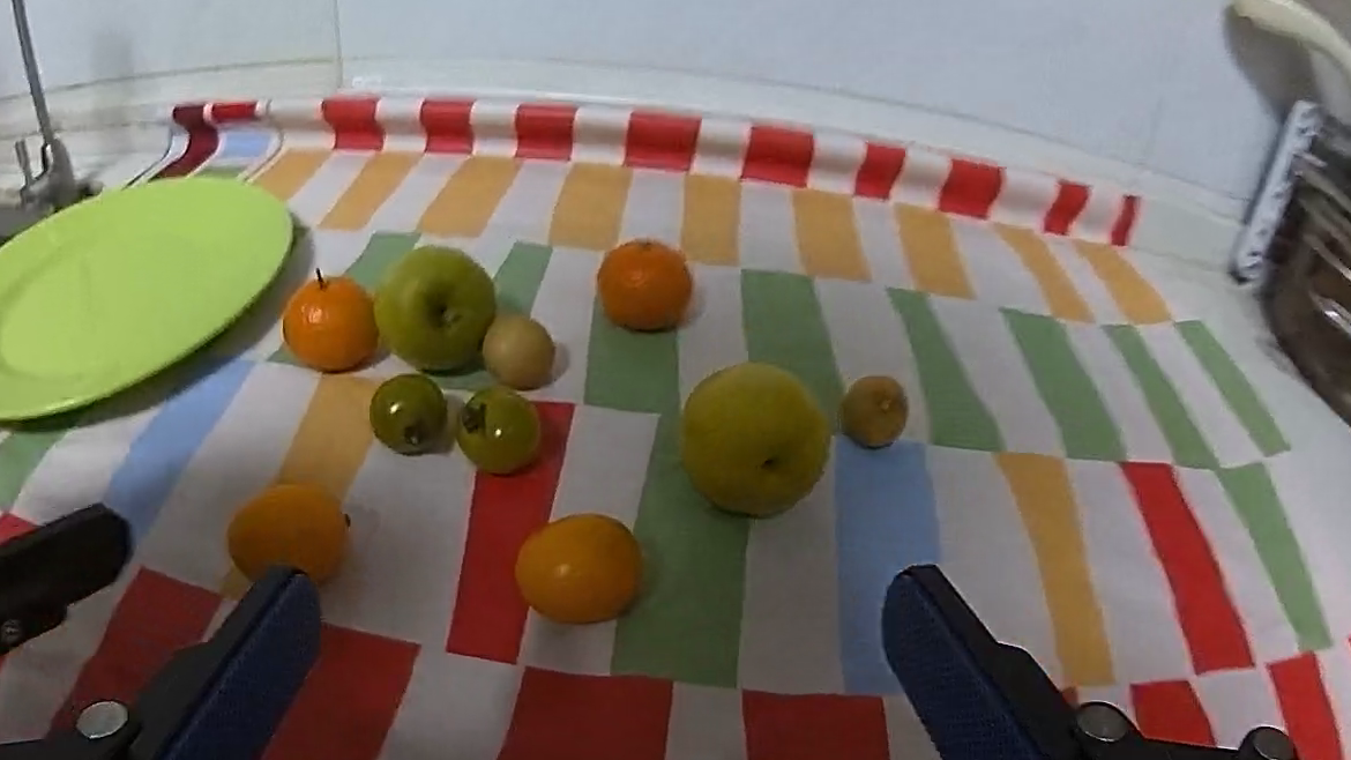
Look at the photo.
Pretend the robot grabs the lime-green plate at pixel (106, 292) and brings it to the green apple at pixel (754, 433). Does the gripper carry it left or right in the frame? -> Right
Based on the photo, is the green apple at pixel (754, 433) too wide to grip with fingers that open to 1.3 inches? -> Yes
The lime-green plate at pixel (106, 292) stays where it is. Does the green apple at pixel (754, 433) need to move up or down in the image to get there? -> Up
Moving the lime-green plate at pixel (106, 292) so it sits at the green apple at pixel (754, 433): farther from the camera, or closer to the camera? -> Closer
